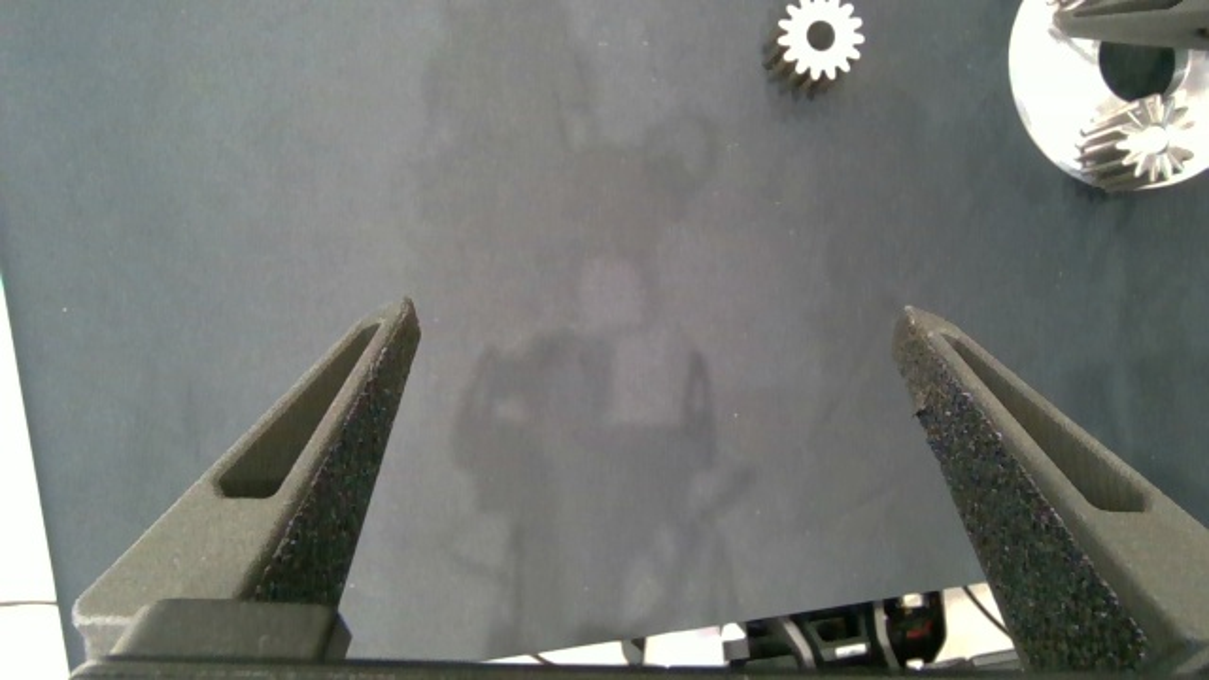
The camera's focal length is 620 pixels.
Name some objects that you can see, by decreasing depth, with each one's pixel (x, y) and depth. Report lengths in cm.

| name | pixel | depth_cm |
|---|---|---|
| round metal plate | [1058, 85] | 32.1 |
| small metal gear | [817, 42] | 30.4 |
| small metal gear | [1140, 144] | 29.7 |

